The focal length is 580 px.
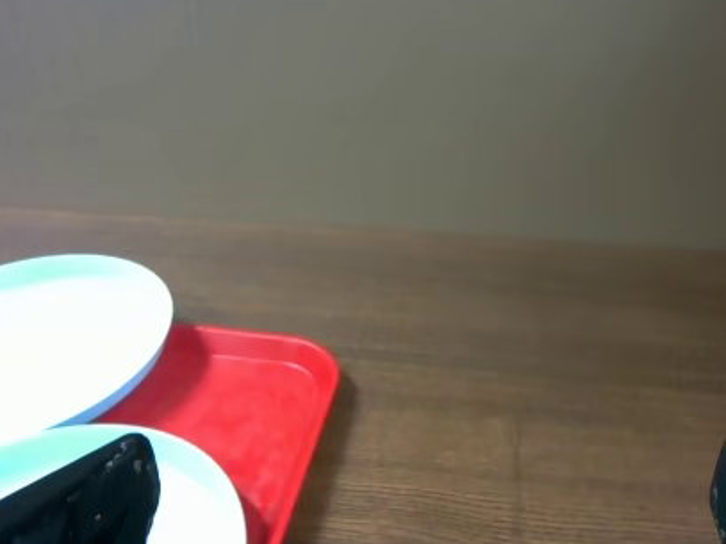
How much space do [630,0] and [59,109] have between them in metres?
0.567

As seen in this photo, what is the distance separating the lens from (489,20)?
0.519 m

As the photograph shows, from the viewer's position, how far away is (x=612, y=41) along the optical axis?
1.677ft

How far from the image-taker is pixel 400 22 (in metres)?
0.531

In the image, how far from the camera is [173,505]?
1.003 feet

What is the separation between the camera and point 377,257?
57.4 cm

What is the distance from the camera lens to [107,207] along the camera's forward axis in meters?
0.661

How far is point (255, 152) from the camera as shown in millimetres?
610

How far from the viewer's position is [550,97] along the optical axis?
1.780 ft

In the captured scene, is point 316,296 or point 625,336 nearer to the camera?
point 625,336

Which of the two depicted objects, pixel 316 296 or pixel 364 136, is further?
pixel 364 136

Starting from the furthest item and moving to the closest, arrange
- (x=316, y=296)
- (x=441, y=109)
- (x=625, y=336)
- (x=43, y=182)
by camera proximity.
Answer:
(x=43, y=182) > (x=441, y=109) > (x=316, y=296) > (x=625, y=336)

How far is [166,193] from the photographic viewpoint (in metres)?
0.645

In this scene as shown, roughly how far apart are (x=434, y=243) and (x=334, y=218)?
112 millimetres

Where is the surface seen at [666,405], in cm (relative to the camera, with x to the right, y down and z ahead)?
(20.9, 9.3, 37.8)

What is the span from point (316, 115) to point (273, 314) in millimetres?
217

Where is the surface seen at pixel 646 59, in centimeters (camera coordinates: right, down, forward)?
(27.0, -20.2, 51.4)

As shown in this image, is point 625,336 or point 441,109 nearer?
point 625,336

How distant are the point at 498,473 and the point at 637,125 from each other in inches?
15.36

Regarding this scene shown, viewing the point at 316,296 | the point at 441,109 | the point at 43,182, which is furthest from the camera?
the point at 43,182

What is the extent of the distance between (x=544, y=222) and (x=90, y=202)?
49.2cm

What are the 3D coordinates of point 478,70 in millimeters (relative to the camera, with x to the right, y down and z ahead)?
(112, -194, 541)

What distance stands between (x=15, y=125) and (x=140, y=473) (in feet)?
2.127
